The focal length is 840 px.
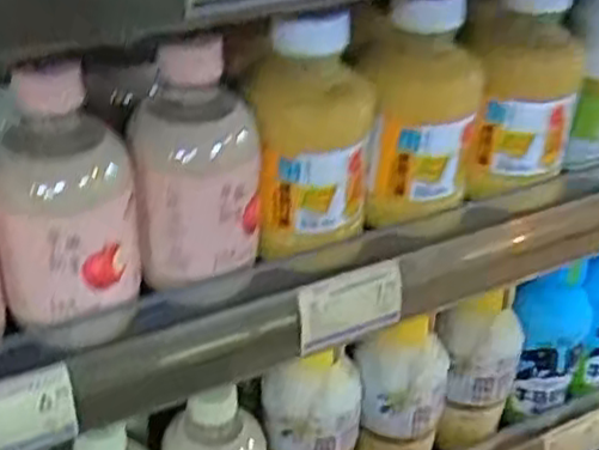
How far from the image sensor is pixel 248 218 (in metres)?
0.430

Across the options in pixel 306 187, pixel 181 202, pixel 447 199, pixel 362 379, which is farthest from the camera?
pixel 362 379

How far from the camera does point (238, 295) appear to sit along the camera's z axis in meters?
0.443

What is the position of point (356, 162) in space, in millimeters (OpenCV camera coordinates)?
(32, -35, 466)

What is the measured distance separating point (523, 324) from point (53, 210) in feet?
1.255

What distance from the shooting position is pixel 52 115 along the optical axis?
368 millimetres

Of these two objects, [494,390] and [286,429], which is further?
[494,390]

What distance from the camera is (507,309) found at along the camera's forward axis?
61.5 centimetres

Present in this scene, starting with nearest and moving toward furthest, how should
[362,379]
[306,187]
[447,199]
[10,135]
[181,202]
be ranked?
1. [10,135]
2. [181,202]
3. [306,187]
4. [447,199]
5. [362,379]

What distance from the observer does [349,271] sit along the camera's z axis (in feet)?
1.528

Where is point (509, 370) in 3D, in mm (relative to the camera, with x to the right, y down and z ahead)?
(152, 105, 615)

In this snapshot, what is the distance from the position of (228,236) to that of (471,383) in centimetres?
26.7

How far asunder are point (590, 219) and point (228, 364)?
0.262 m

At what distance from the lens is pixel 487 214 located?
0.519m

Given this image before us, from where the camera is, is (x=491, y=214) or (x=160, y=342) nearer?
(x=160, y=342)

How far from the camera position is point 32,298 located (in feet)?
1.279

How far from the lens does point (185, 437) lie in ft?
1.730

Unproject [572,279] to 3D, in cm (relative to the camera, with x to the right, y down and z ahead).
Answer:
(19.6, 3.9, 61.5)

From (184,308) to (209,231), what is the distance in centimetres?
4.3

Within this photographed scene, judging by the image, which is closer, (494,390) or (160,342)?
(160,342)

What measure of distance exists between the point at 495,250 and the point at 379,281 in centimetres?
8.6

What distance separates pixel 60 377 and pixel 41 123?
0.121 meters

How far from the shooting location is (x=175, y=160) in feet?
1.349
